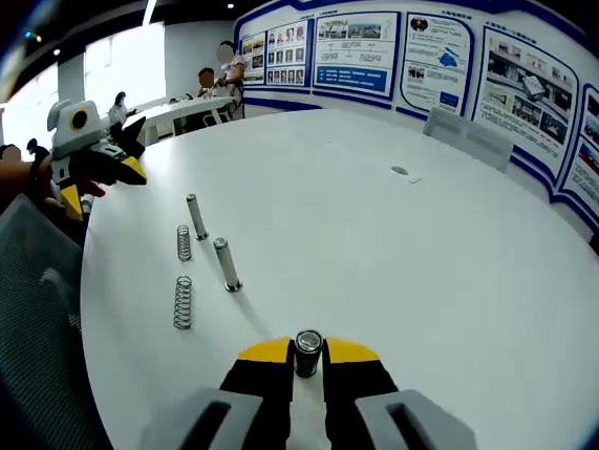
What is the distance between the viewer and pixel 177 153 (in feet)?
1.687

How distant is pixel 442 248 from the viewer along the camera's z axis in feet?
0.810

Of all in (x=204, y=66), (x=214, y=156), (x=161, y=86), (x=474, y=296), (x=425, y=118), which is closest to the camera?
(x=474, y=296)

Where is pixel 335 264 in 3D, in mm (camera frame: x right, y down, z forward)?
(37, 41, 225)

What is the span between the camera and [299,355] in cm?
10.7

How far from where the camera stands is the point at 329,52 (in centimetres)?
214.0

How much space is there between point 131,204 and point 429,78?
2319 mm

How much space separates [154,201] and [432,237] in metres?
0.440

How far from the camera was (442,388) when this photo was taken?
11.3 centimetres

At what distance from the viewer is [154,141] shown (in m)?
1.938

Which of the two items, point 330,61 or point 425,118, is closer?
point 425,118

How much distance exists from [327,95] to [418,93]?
48.91 inches

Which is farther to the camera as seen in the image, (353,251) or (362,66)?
(362,66)

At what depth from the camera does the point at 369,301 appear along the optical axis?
0.188 m

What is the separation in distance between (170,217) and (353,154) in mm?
408

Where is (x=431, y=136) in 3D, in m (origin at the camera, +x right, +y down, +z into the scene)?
(0.603, -0.416, 0.832)

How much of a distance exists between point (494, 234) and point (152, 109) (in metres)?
3.862

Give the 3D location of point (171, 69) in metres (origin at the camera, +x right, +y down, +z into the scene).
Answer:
(-2.533, -3.055, 2.978)

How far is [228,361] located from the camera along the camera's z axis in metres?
0.141

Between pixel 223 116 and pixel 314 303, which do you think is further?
pixel 223 116

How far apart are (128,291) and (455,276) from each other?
1.225ft

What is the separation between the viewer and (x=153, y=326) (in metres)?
0.155

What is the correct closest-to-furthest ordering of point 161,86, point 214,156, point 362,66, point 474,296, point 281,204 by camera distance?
point 474,296, point 281,204, point 214,156, point 362,66, point 161,86
